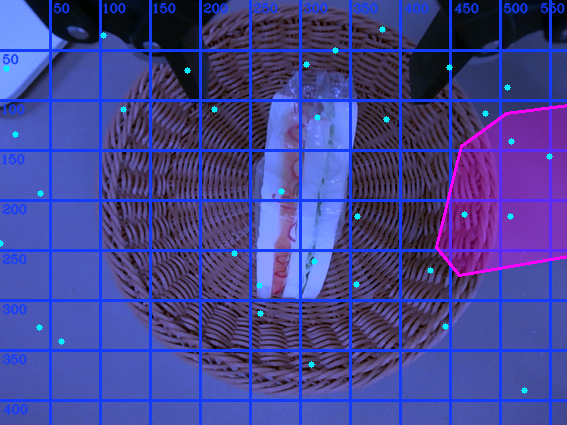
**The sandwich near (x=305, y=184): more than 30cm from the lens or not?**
no

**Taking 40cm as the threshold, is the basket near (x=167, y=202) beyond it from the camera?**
no

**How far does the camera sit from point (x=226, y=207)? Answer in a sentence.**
Measured from the camera, point (x=226, y=207) is 28.1cm away.

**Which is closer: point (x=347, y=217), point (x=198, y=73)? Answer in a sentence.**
Checking point (x=347, y=217) against point (x=198, y=73), the one with less depth is point (x=198, y=73).

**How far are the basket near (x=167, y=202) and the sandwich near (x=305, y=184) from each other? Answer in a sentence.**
The Euclidean distance from the basket near (x=167, y=202) to the sandwich near (x=305, y=184) measures 14.4cm.

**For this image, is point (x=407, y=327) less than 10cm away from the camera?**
no

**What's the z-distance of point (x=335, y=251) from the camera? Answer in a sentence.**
By my estimate, point (x=335, y=251) is 27.6cm from the camera.

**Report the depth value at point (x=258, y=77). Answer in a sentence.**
The distance from the camera to point (x=258, y=77) is 30.7cm.

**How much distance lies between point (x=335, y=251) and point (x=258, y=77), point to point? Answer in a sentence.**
The direct distance between point (x=335, y=251) and point (x=258, y=77) works out to 16.7cm.

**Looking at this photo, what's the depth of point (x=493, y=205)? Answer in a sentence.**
Measured from the camera, point (x=493, y=205) is 24.9cm away.

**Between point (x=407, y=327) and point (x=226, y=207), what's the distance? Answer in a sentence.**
The vector from point (x=407, y=327) to point (x=226, y=207) has a length of 16.2cm.

